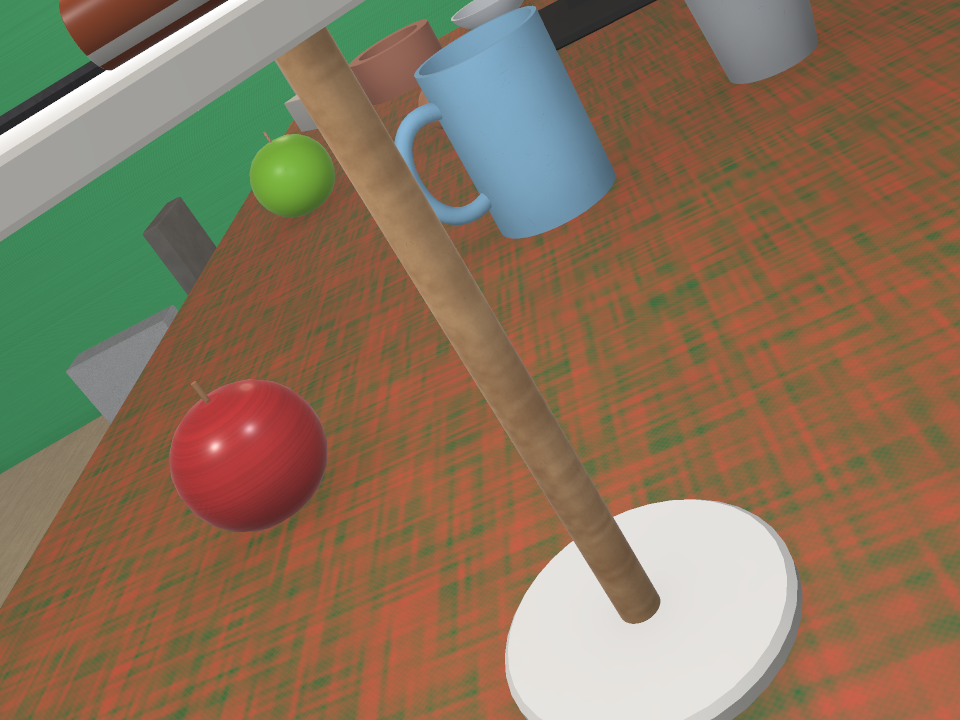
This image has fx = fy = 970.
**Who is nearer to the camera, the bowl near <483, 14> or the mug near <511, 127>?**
The mug

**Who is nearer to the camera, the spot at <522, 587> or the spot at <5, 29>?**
The spot at <522, 587>

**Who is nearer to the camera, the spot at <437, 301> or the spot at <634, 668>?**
The spot at <437, 301>

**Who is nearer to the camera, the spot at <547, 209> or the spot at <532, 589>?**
The spot at <532, 589>

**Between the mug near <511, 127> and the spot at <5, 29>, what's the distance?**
298.8 cm

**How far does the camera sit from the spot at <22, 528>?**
299.6 cm

